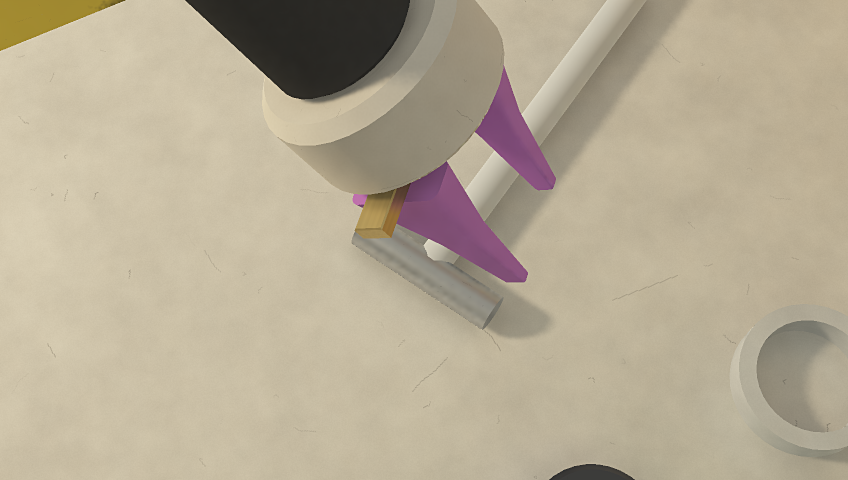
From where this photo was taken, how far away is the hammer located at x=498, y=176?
roughly 0.79 m

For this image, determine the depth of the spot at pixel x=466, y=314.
roughly 0.76 m

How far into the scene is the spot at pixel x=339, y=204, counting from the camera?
roughly 0.81 m

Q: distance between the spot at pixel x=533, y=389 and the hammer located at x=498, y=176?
roughly 0.15 m

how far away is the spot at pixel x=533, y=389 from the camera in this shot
roughly 0.76 m

